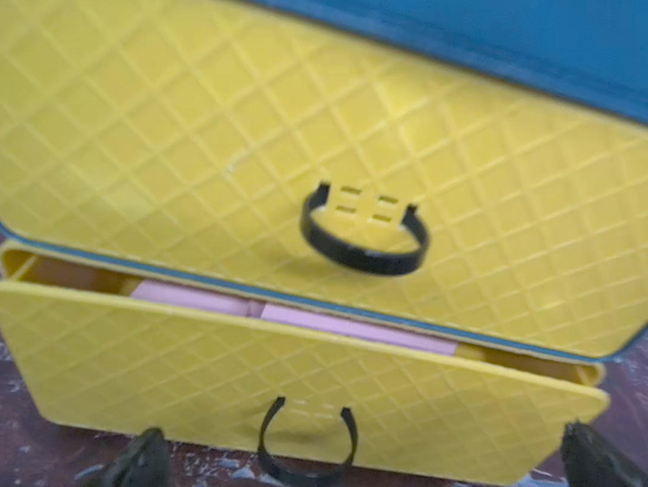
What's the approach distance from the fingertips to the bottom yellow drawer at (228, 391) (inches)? roughly 1.2 in
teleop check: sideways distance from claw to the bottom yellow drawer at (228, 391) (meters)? 0.044 m to the left
